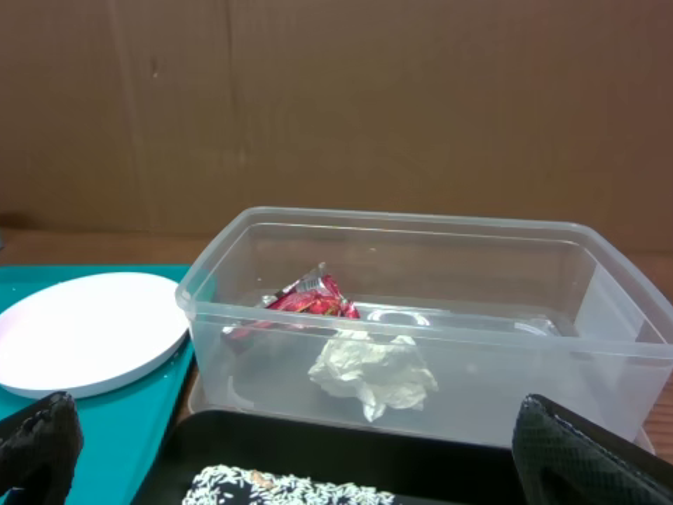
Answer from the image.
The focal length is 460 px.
**How much does the wrist need to advance for the fingertips to be even with the white plate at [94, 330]?
a. 28.9 cm
b. 17.2 cm**
a. 28.9 cm

**How much does the wrist need to advance for the fingertips to be even with the tissue?
a. 16.5 cm
b. 11.7 cm**
a. 16.5 cm

**Please say if the white plate is on the left or right of the tool.
a. right
b. left**
b. left

**The tissue is to the right of the end effector, true?
a. No
b. Yes**
b. Yes

